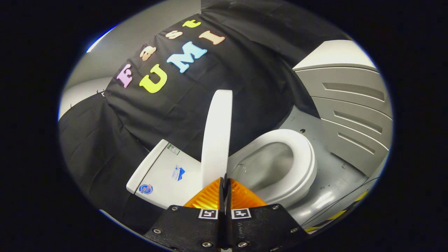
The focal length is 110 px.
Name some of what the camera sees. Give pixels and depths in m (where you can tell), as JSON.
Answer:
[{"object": "yellow-black striped strip", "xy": [336, 215]}, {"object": "open grey bowl", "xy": [266, 165], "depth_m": 0.454}, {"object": "grey floor", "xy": [328, 182]}, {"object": "grey ribbed wall panel", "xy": [353, 108]}, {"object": "white toilet lid", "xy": [217, 136]}, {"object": "white tank", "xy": [164, 175], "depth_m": 0.364}]

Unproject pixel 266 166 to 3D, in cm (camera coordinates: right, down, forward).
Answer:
(16.6, 17.5, 44.8)

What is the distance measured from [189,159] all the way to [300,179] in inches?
18.92

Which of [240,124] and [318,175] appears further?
[240,124]

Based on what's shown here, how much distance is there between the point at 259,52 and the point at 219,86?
0.622 metres

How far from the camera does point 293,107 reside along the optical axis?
1173 millimetres

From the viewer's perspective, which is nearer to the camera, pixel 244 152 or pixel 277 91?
pixel 244 152

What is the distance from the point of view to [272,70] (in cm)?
98.3

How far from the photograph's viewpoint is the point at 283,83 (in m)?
1.042

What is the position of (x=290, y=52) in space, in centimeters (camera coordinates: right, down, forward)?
(50.9, -71.9, 60.4)

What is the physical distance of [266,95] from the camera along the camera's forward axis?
1.088 meters

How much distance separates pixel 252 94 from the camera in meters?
1.069

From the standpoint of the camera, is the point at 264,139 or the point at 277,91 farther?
the point at 277,91

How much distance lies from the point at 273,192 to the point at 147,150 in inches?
47.21

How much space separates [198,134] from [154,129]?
476 mm

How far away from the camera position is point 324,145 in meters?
0.563

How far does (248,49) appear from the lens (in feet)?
2.985

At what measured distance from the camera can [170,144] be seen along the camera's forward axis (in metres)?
0.518
